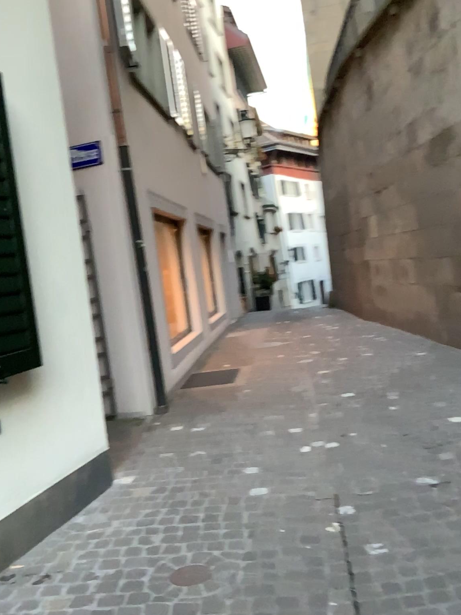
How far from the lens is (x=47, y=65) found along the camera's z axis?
3903 mm

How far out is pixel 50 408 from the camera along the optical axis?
3.60m

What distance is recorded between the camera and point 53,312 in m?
3.72

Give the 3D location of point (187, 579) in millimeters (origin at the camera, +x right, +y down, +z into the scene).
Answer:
(-181, 1167, 2810)

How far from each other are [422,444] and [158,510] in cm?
171

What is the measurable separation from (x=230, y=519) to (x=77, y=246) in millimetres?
1902

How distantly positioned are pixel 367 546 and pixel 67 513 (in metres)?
1.67

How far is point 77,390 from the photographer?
12.8 feet

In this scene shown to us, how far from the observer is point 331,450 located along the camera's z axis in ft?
14.0

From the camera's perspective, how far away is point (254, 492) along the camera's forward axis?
12.3 ft

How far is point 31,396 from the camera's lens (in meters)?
3.44

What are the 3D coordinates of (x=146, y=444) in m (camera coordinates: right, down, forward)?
(-0.63, 1.02, 4.85)

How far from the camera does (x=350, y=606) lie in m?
2.50

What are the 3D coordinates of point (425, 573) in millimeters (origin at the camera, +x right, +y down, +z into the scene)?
(794, 1082, 2635)

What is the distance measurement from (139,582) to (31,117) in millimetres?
2548

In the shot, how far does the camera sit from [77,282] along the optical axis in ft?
13.3
